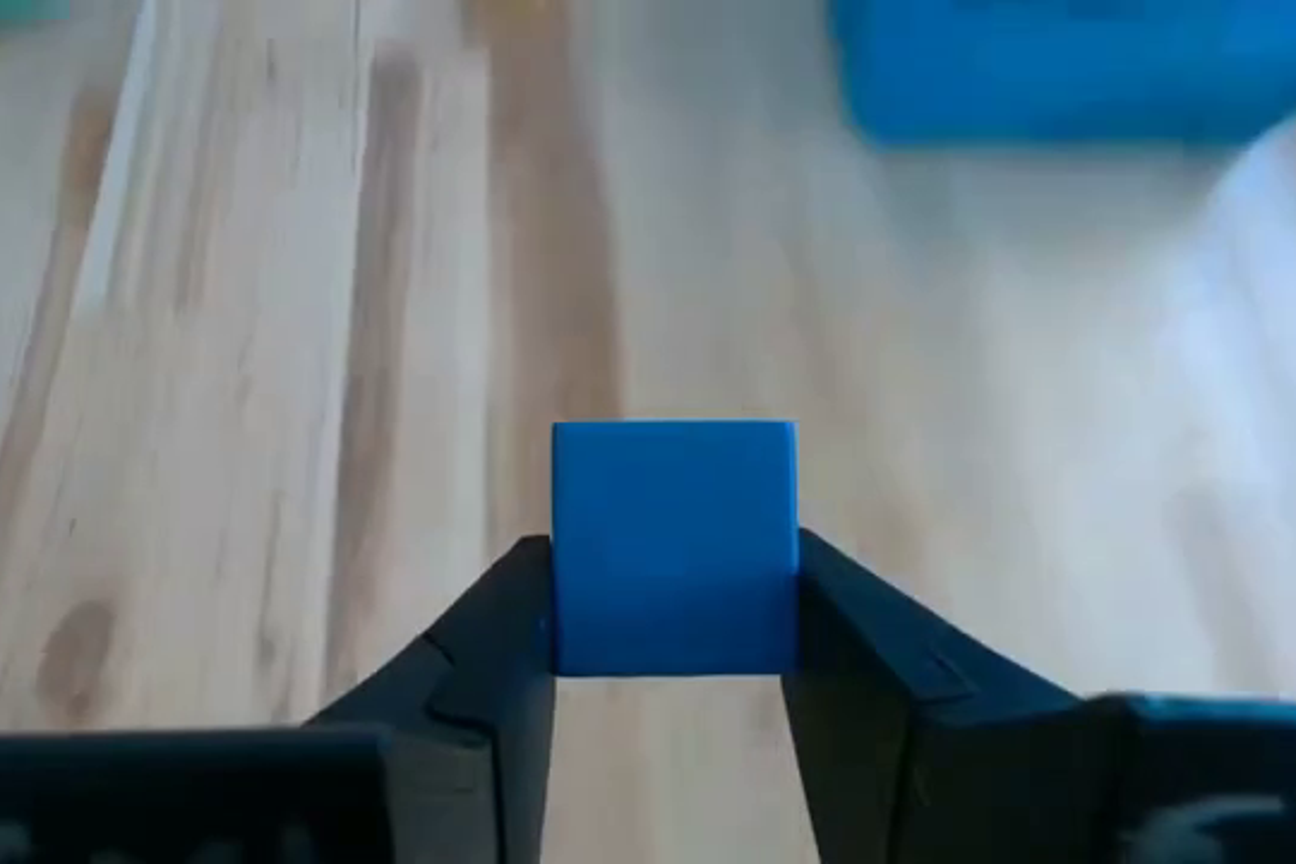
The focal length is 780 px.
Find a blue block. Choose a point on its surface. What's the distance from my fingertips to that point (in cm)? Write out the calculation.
Where the fingertips would meet: pixel (659, 567), depth ≈ 10.9 cm
Blue block: pixel (673, 490), depth ≈ 9.4 cm
Ahead = object depth - fingertip depth = 9.4 - 10.9 = -1.5 cm
Right of the fingertips ≈ 0.0 cm
Down from the fingertips ≈ -1.2 cm
Straight-line distance = √(ahead² + right² + down²) = √((-1.5)² + 0.0² + (-1.2)²) = 1.9 cm
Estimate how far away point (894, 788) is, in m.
0.07
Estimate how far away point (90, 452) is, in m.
0.23
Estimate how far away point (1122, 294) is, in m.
0.28
